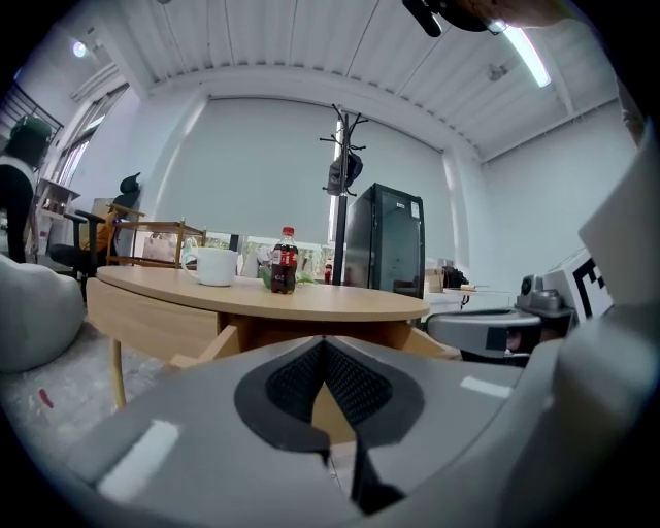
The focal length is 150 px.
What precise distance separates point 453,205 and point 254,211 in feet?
8.426

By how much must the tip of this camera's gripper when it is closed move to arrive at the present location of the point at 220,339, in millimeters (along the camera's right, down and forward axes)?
(-147, 48, 57)

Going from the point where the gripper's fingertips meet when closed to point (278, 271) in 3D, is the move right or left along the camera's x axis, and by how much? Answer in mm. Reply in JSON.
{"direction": "left", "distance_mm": 120}

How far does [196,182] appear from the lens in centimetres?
114.3

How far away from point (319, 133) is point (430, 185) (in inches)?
62.04

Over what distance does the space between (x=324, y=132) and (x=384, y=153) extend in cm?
75.5

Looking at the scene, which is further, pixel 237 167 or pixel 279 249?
pixel 237 167

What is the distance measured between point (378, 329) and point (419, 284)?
64.9cm

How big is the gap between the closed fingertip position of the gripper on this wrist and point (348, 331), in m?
0.322

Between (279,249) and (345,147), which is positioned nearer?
(279,249)

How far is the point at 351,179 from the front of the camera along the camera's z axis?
904mm

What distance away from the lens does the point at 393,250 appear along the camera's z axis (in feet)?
2.769

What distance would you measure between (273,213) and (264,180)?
349 millimetres

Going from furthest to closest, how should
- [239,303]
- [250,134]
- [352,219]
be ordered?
[250,134]
[352,219]
[239,303]

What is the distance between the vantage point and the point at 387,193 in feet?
2.819

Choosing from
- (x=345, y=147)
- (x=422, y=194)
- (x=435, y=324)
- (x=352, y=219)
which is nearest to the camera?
(x=435, y=324)

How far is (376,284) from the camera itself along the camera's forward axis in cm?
79.6

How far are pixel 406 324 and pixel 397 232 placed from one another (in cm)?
67.5

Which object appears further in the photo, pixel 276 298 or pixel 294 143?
pixel 294 143

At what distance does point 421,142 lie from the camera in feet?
5.979

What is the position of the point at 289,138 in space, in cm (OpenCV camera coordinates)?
(-40.2, -131.0, 137.3)

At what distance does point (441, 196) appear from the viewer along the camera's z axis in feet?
5.948

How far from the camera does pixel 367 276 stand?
84.7 centimetres

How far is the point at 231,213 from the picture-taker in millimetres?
1219

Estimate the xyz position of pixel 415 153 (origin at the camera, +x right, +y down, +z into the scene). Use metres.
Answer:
(1.230, -1.532, 1.753)

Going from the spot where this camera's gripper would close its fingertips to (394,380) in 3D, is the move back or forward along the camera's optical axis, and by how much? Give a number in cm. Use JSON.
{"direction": "back", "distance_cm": 5.7}

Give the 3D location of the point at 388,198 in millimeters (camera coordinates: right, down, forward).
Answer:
(364, -381, 858)
